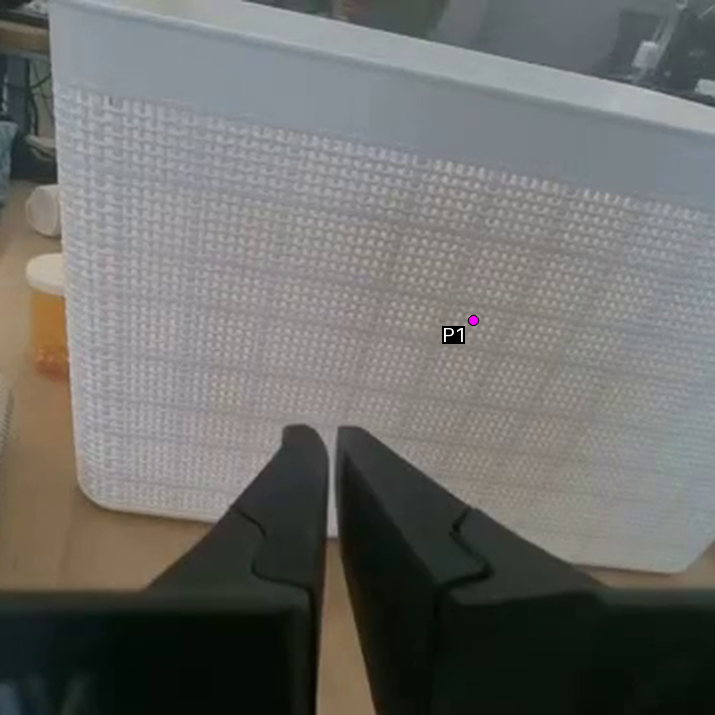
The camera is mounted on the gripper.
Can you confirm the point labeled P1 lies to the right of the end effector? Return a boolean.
true
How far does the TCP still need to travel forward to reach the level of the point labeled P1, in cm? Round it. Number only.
13
